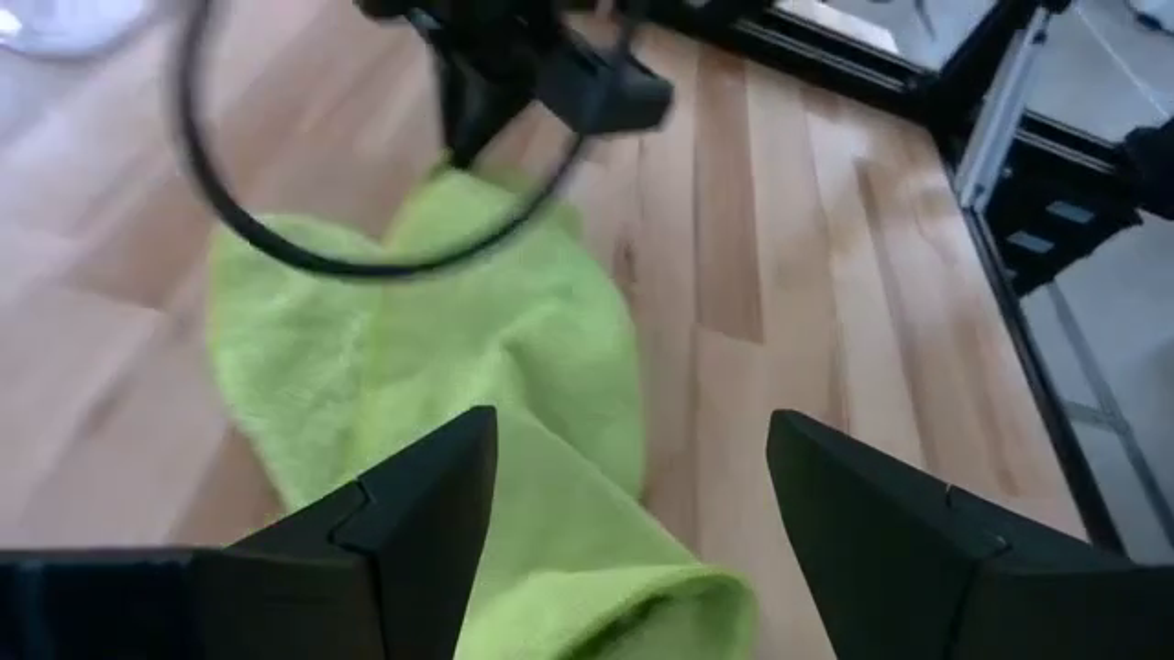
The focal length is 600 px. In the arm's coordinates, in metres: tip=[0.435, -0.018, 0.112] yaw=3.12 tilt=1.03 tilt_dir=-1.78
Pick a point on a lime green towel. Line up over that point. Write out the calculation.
Lime green towel: at (353, 363)
Spot straight below the gripper: (524, 593)
Gap right in the picture ≈ -0.074 m
Gap up in the picture ≈ 0.084 m
Picture right, in the arm's axes = (cos(yaw), sin(yaw)) = (cos(3.12), sin(3.12)) = (-1.000, 0.022)
Picture up, in the arm's axes = (-sin(yaw), cos(yaw)) = (-0.022, -1.000)
Move = gap right · picture right + gap up · picture up = -0.074 · (-1.000, 0.022) + 0.084 · (-0.022, -1.000) = (0.072, -0.086) m
New position = tip + move = (0.435, -0.018) + (0.072, -0.086) = (0.507, -0.104) m
Length of the move = √(0.072² + (-0.086)²) = 0.112 m
Lined up before moving (within 0.02 m)? 0.112 ≥ 0.02, so no
